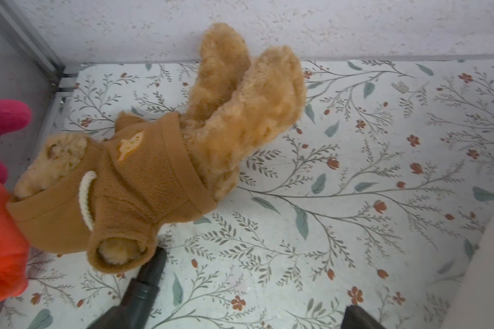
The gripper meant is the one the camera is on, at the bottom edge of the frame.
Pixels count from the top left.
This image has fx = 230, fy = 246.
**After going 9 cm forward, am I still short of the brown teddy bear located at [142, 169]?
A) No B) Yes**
B

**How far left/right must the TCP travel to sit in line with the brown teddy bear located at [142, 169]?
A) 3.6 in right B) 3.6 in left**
B

